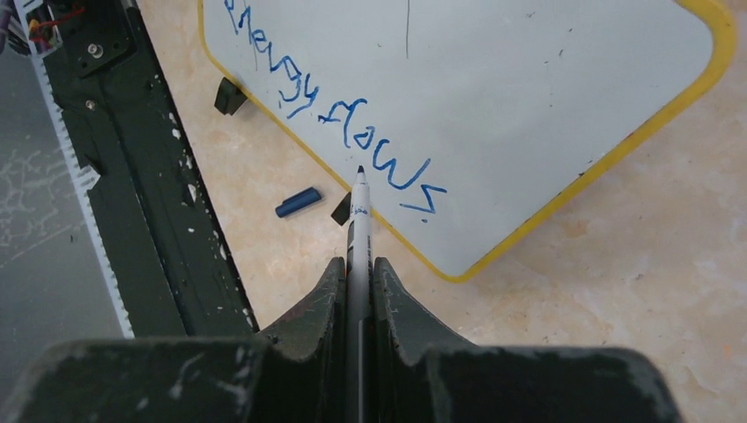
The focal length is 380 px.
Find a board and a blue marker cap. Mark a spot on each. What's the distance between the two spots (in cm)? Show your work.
Board: at (486, 99), depth ≈ 18.9 cm
Blue marker cap: at (306, 197), depth ≈ 32.9 cm
Offset across the image ≈ 12.1 cm
Depth offset = 32.9 − 18.9 = 14.0 cm
Total distance = √(offset across the image² + depth offset²) = √(12.1² + 14.0²) = 18.5 cm
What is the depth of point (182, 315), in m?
0.354
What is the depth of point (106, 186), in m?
0.374
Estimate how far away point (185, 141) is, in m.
0.368
